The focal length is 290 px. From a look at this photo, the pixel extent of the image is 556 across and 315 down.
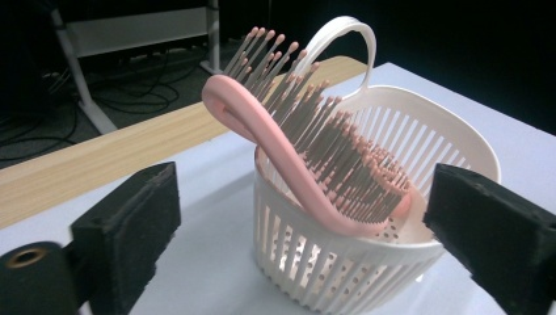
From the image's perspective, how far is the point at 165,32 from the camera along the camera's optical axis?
1490 millimetres

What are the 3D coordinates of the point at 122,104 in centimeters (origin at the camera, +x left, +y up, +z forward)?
(79.2, 27.2, 144.3)

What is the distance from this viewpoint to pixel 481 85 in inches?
37.23

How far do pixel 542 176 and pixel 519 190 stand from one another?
5.3 centimetres

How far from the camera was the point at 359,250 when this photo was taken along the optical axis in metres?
0.127

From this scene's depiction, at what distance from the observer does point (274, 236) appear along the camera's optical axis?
166 mm

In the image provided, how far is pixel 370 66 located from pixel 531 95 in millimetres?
950

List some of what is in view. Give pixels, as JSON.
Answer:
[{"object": "basket", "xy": [394, 217]}]

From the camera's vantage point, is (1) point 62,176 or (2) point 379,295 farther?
(1) point 62,176

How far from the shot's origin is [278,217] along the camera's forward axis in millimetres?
148

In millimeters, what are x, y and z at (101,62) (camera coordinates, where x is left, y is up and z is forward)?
(1016, 548, 1626)

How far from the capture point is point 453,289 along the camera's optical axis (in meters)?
0.218

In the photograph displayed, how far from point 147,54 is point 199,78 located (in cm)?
42.8

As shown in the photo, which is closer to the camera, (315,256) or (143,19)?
(315,256)

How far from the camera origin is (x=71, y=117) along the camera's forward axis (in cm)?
134.3

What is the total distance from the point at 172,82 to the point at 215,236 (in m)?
1.622

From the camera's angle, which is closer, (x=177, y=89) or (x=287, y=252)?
(x=287, y=252)

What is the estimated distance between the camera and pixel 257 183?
0.504ft
